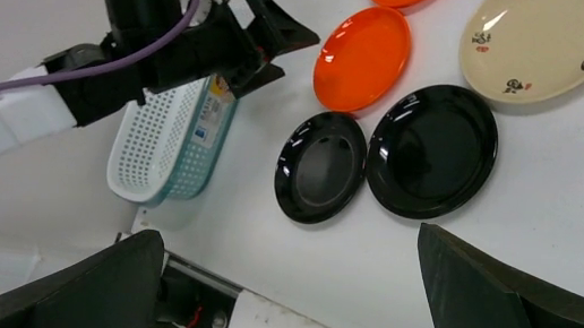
> Is the beige plate seen at 548,28 less than 100 cm from where the fingers end? True or false?
true
> Need depth of the black plate seen at 432,147 from the camera.
roughly 47.5 cm
> hmm, the black plate seen at 432,147... left of my hand or right?
right
